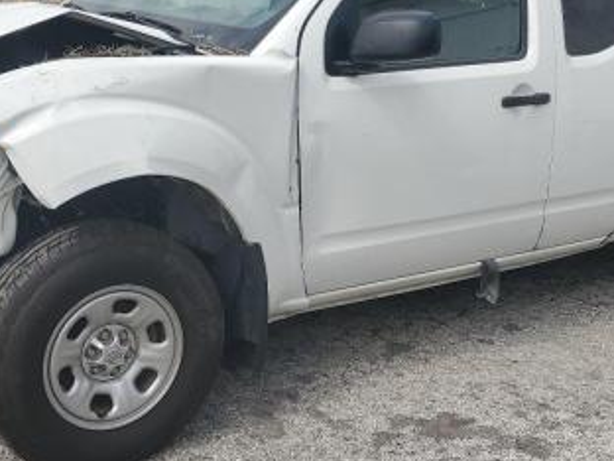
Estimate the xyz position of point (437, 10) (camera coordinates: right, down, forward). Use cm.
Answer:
(50, -83, 410)

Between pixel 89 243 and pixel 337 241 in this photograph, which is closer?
pixel 89 243

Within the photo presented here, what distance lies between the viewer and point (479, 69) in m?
4.11

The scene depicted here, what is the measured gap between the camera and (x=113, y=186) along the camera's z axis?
339 cm

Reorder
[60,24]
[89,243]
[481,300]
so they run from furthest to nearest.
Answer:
1. [481,300]
2. [60,24]
3. [89,243]

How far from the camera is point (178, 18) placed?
4083mm

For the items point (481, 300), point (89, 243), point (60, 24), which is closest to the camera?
point (89, 243)

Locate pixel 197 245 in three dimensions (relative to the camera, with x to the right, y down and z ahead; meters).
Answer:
(-0.36, 0.05, 3.56)

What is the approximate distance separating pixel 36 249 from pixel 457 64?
177 cm

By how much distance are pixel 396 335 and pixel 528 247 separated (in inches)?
27.3

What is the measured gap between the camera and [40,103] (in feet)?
10.1

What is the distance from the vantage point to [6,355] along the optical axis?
3097 mm

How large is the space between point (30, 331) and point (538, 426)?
187cm

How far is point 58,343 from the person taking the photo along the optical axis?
3.20 metres

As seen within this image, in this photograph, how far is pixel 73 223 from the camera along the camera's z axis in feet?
10.8

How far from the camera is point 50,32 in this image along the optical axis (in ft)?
12.4

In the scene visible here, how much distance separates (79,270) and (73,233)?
4.8 inches

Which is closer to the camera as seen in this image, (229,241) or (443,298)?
(229,241)

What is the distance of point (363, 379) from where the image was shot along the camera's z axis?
4.27 metres

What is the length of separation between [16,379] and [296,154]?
117 cm

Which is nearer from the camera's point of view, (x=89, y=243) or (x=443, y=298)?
(x=89, y=243)

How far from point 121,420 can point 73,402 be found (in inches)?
7.0

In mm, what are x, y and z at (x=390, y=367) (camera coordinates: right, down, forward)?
(338, 553, 4402)
